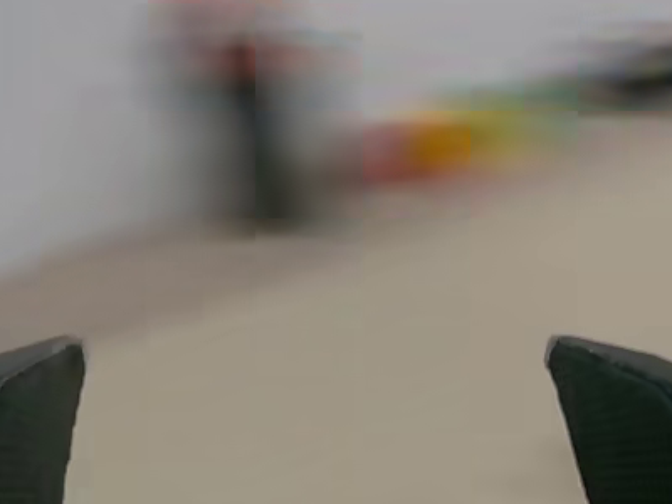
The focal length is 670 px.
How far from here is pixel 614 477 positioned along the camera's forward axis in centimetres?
8.6

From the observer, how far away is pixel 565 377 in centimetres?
10.1

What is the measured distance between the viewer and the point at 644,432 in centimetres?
7.9

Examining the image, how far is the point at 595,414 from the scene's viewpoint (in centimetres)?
9.2

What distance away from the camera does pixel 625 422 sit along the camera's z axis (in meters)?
0.084

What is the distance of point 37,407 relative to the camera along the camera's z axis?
0.255ft

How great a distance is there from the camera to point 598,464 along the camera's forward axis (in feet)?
0.297
